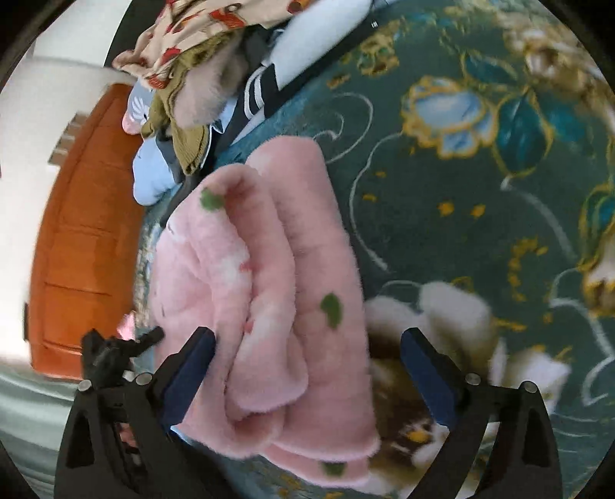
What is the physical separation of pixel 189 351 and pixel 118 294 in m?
1.086

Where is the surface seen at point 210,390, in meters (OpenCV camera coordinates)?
(-0.046, 0.062, 0.092)

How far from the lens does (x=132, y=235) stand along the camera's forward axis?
89.9 cm

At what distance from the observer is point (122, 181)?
861 millimetres

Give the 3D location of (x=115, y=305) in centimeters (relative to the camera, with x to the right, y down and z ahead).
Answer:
(-85.6, 20.3, 78.9)

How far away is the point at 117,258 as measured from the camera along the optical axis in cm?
82.4

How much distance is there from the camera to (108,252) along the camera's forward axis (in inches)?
31.27

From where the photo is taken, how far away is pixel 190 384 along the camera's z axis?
7.7 centimetres

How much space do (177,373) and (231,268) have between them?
5.7 centimetres

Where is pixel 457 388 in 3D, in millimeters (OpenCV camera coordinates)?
(52, 44, 60)

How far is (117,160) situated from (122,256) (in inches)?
19.97

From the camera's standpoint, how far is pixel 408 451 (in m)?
0.107

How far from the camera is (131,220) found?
2.953 feet

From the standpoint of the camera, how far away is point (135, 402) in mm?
50

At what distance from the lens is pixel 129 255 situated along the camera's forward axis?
878mm
